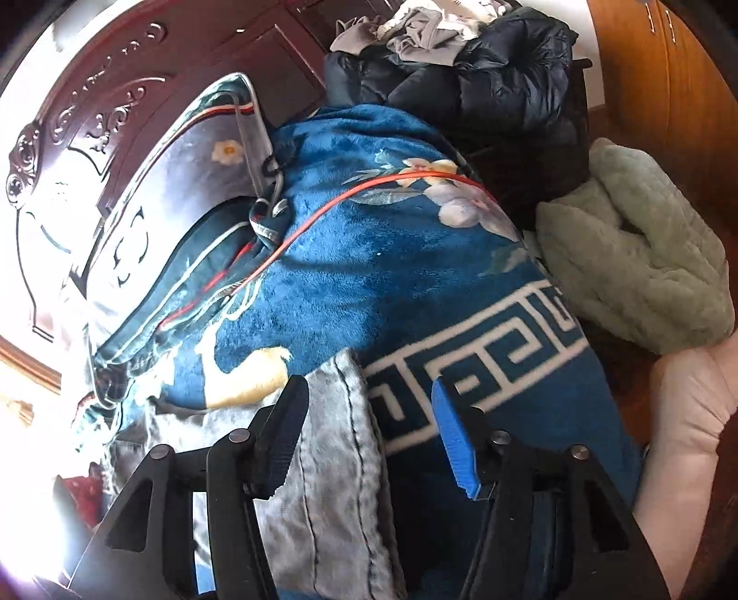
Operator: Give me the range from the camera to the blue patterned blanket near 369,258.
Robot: 23.0 cm
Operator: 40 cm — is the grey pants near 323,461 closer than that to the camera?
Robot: Yes
